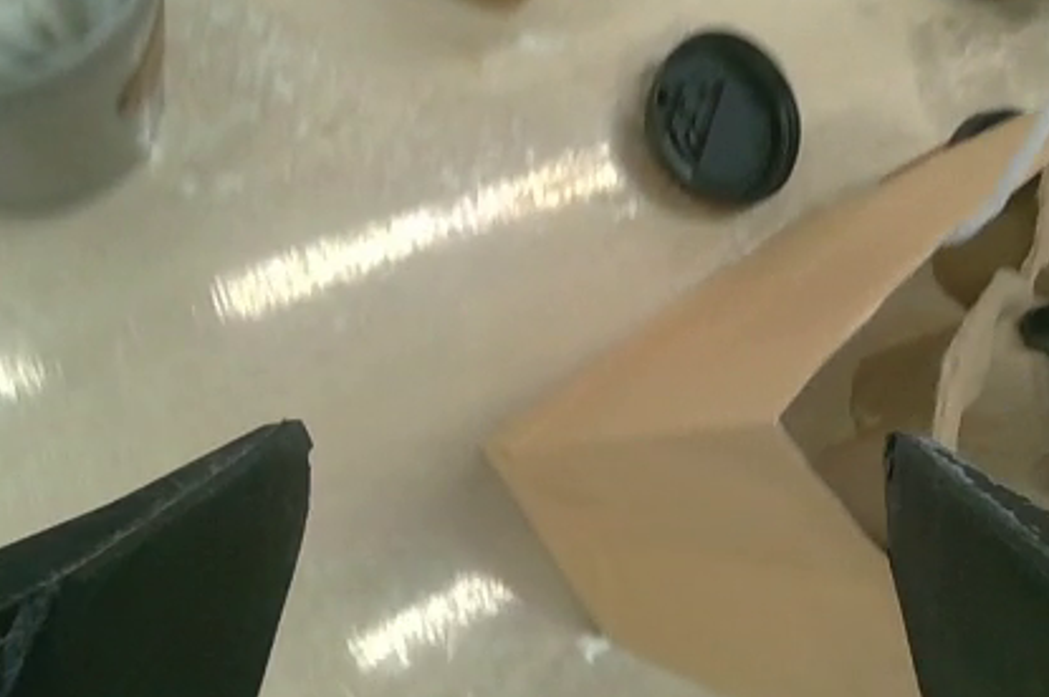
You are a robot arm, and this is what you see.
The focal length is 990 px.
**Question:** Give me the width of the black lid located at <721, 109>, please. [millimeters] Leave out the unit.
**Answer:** 87

